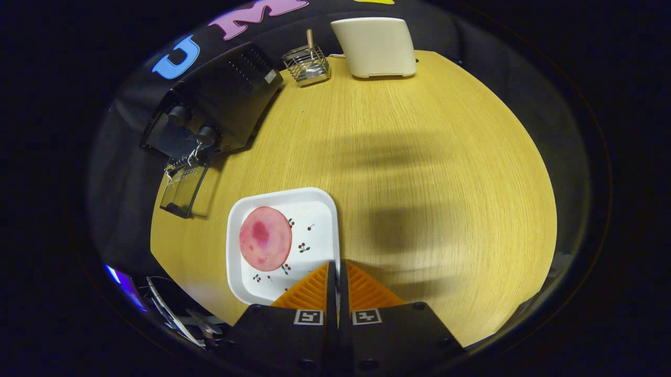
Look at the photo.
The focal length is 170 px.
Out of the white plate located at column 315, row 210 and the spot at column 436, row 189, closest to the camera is the spot at column 436, row 189.
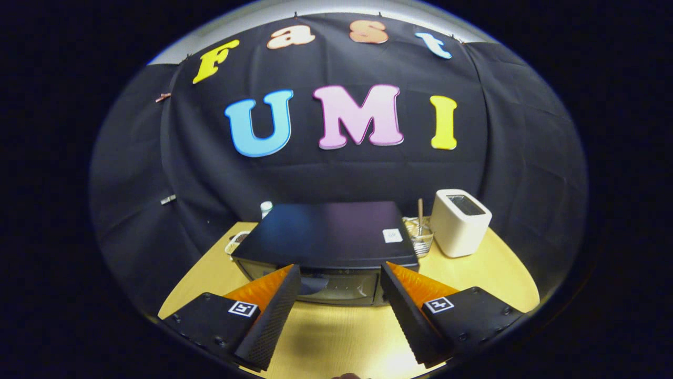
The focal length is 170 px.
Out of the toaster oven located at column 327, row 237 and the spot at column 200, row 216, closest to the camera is the toaster oven located at column 327, row 237.
